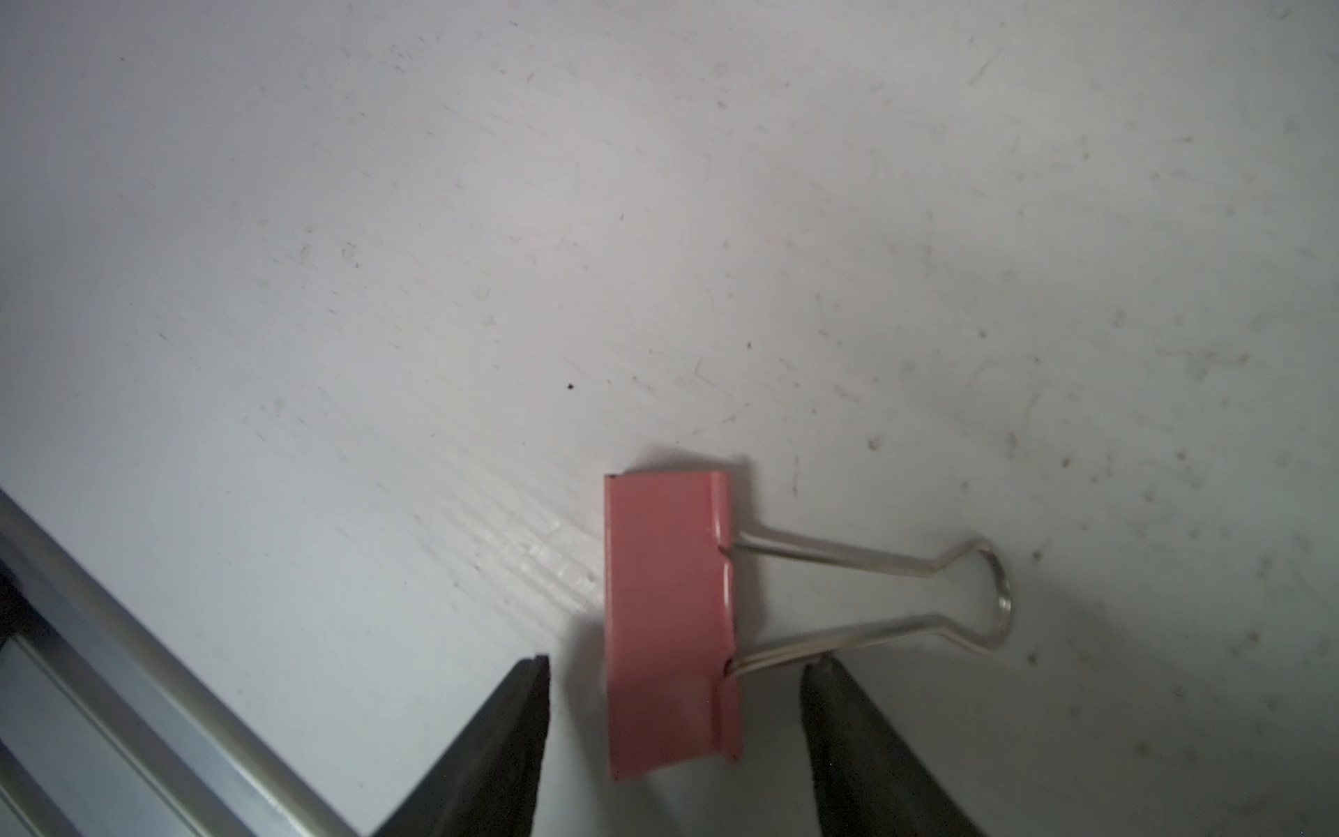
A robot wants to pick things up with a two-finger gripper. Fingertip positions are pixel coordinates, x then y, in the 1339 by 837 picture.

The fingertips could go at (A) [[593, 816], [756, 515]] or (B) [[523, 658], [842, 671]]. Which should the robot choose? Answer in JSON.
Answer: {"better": "B", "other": "slips"}

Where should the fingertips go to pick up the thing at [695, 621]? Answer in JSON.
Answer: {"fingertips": [[568, 605], [788, 611]]}

